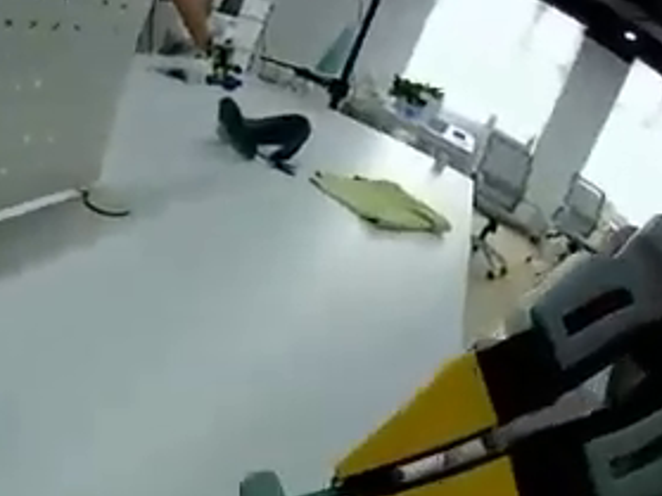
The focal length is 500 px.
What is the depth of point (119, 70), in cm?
44.9
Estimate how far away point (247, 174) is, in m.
0.757
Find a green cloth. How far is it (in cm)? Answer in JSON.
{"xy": [378, 202], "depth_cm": 84.8}
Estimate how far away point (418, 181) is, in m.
1.236
